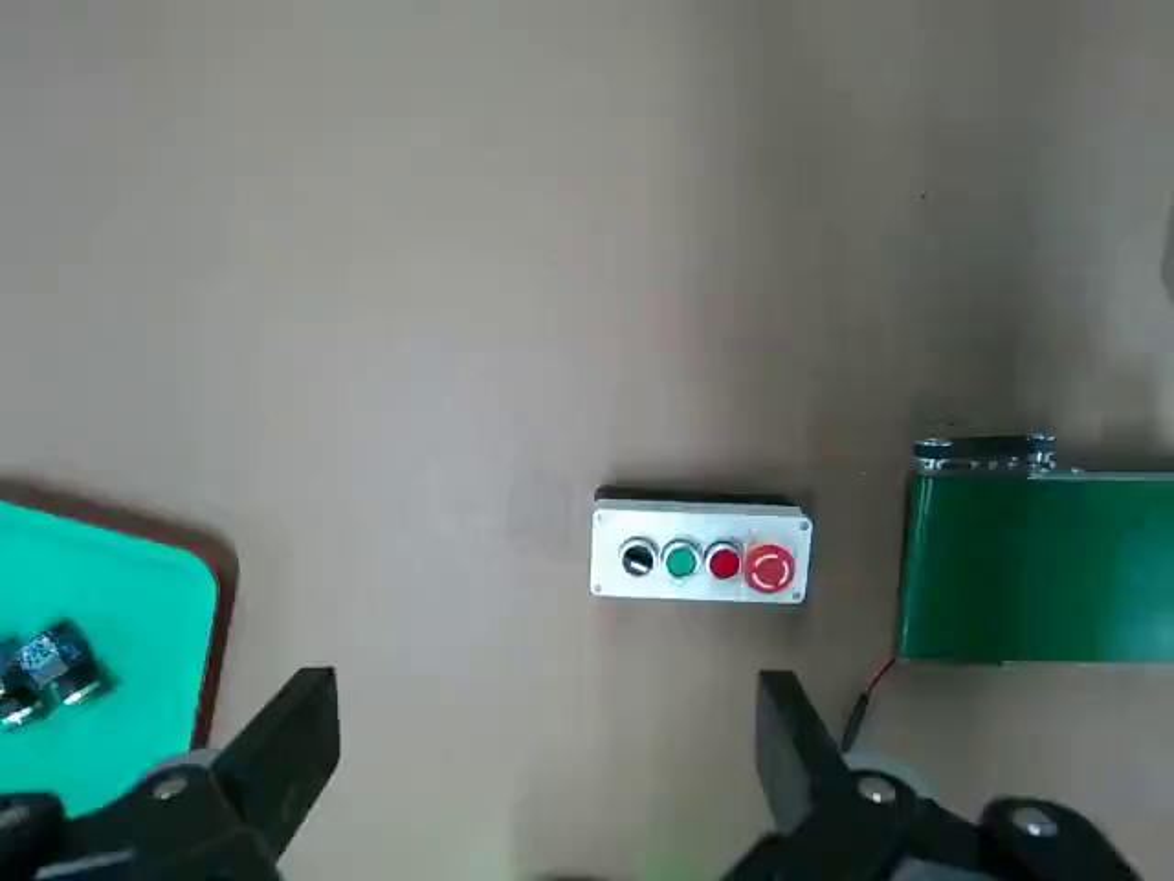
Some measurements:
Looking at the control box, how wide is it?
A: 6.5 in
B: 13.5 in
C: 3.1 in
C
What's the real length of the control box, longest dimension?
A: 3.6 in
B: 6.7 in
B
